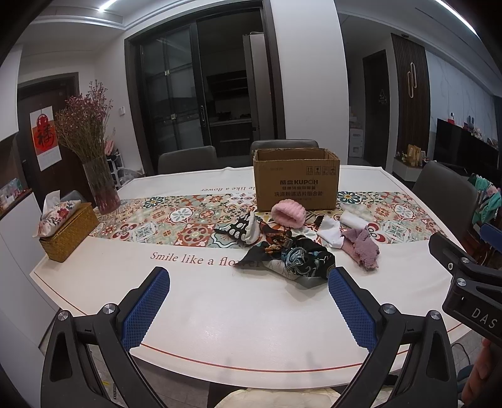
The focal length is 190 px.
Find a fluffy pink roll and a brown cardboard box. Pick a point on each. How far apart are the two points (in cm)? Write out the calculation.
Fluffy pink roll: at (288, 213), depth ≈ 46.1 cm
Brown cardboard box: at (304, 176), depth ≈ 48.5 cm
Difference in the image plane ≈ 10.9 cm
Depth difference = 48.5 - 46.1 = 2.4 cm
Total distance = √(difference in the image plane² + depth difference²) = √(10.9² + 2.4²) = 11.2 cm
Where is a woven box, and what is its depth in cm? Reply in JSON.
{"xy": [84, 227], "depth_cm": 52.9}
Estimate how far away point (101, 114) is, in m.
0.546
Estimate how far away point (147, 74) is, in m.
1.454
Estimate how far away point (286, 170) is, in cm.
48.3
